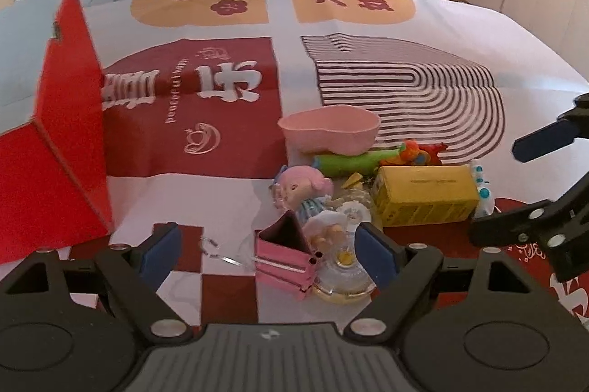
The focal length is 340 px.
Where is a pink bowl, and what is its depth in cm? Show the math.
Location: (344, 129)
Edge pixels: (282, 130), (378, 130)
Span in the image = 378 - 282 = 96 px
Real span ~ 6.8 cm
Distance from the camera = focal length * real span / span in the image = 340 * 6.8 / 96 = 24.1 cm
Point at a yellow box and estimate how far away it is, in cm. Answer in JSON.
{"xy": [409, 195], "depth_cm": 19.5}
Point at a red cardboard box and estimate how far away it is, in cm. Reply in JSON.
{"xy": [26, 187], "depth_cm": 14.4}
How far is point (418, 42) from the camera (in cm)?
39.8
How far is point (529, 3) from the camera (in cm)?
165.3
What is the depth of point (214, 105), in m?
0.293
